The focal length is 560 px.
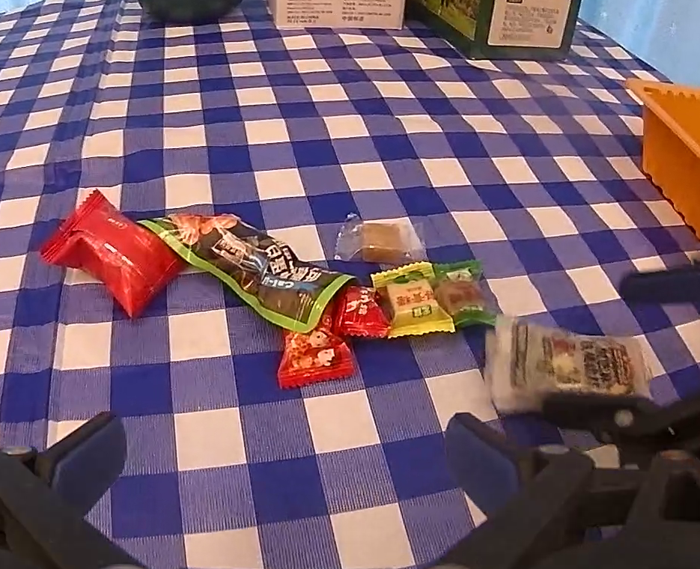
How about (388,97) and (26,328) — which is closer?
(26,328)

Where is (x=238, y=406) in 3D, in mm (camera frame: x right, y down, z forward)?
(-47, 52, 233)

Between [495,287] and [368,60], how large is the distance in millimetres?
278

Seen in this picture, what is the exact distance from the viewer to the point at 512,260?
31.6 cm

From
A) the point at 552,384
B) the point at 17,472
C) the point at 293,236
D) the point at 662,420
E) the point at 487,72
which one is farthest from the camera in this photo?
the point at 487,72

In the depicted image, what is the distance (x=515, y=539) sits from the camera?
0.069m

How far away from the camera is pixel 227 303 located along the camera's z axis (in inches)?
10.68

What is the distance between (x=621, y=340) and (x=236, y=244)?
19.7 centimetres

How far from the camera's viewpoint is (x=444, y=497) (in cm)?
21.5

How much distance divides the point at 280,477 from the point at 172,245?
127mm

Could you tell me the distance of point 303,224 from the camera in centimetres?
31.8

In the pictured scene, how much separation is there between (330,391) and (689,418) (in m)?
0.151

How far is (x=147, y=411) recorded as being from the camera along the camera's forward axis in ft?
0.737

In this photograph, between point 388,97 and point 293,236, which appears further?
point 388,97

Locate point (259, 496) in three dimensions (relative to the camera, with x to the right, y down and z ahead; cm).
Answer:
(-3.4, 8.3, 20.6)

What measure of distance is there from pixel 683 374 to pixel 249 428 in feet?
0.772

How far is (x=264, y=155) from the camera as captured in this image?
357 mm

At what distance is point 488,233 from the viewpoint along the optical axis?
32.9cm

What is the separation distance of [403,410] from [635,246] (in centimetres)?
21.2

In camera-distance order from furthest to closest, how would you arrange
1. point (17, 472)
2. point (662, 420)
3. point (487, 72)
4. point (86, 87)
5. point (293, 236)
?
point (487, 72) → point (86, 87) → point (293, 236) → point (662, 420) → point (17, 472)

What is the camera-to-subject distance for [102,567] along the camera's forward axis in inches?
2.29

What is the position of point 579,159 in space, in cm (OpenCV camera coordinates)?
(18.2, -9.6, 40.5)

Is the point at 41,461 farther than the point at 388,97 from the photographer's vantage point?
No
